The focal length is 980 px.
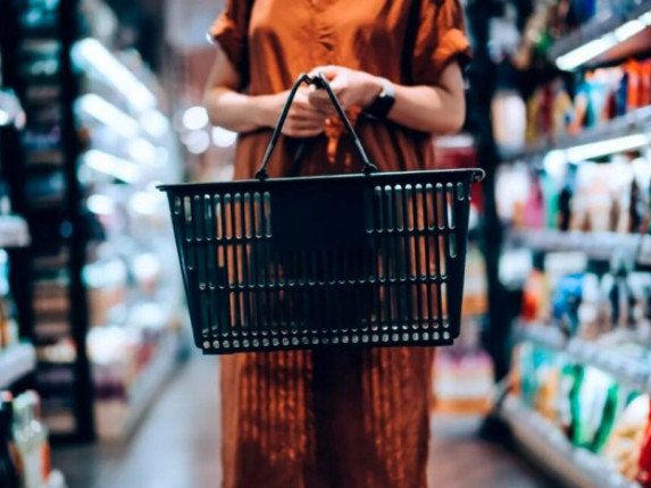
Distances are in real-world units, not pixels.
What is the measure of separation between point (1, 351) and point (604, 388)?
1.93 meters

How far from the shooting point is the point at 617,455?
2.93 metres

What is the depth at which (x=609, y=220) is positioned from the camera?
10.8 ft

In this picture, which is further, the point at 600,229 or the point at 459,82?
the point at 600,229

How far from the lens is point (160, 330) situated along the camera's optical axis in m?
7.53

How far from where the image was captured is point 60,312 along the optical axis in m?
5.07

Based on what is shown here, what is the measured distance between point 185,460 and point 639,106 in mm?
2507

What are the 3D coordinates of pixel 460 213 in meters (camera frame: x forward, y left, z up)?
(1.30, -0.18, 0.04)

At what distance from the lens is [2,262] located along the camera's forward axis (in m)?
3.35

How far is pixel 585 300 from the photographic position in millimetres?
3469

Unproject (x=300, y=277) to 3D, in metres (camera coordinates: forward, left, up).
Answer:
(1.34, 0.03, -0.05)

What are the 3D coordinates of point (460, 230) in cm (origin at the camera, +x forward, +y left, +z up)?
(131, -18, 2)

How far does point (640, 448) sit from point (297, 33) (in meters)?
1.61

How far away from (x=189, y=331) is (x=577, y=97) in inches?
277

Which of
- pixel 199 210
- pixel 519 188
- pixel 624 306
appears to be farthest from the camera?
pixel 519 188

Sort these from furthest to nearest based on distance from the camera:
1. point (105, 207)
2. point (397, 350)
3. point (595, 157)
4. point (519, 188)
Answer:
point (105, 207) > point (519, 188) > point (595, 157) > point (397, 350)

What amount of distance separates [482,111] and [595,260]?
0.93 m

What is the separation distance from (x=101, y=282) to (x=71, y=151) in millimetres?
967

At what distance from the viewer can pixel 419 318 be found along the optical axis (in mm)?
1323

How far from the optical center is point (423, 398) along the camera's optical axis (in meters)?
1.68

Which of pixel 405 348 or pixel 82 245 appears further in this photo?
pixel 82 245

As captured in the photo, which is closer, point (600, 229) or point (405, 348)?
point (405, 348)

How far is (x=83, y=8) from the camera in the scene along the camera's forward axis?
5.29 metres
